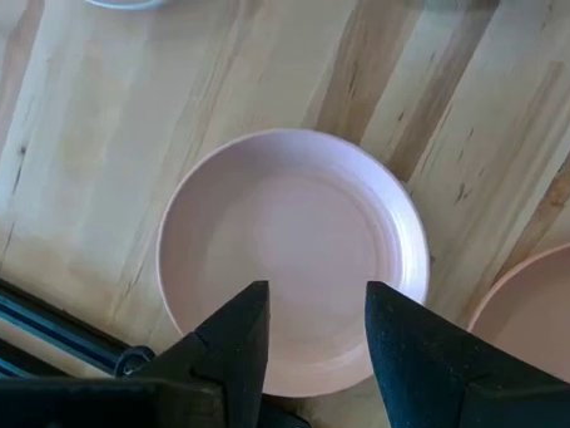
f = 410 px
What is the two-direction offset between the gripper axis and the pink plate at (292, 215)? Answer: Left: 6 mm, down: 41 mm
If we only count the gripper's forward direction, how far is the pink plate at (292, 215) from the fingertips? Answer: 199 mm
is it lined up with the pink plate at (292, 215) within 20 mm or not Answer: Nope
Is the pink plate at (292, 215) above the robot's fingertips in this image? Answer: Yep
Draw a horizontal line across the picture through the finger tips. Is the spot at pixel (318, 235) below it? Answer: Nope
